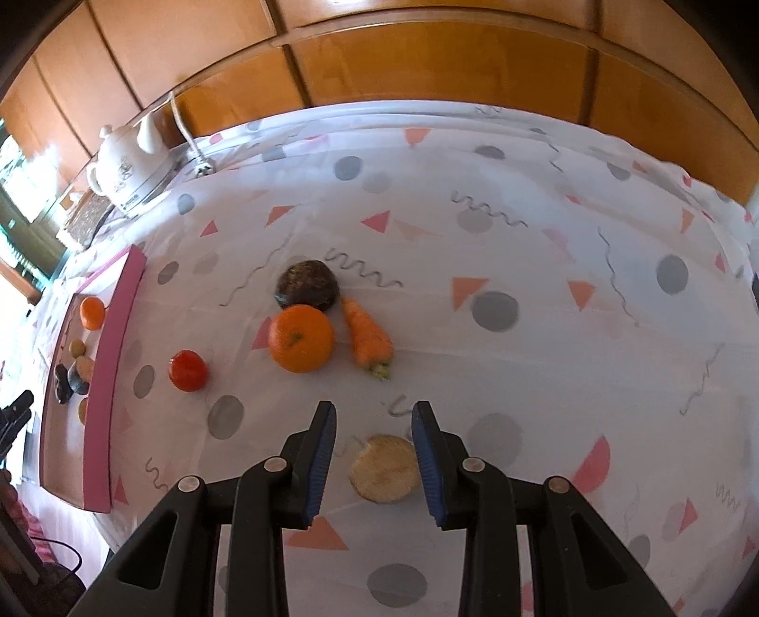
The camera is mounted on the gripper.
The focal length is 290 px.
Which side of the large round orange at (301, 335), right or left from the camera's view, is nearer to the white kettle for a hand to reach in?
left
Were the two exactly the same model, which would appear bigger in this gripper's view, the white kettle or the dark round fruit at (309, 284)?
the dark round fruit
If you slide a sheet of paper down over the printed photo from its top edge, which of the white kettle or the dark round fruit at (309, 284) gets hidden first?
the white kettle
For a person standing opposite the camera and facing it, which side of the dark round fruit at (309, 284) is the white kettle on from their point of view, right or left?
right
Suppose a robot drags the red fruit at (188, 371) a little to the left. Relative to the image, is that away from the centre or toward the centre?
away from the centre
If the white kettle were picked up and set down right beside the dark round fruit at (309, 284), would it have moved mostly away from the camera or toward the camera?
toward the camera
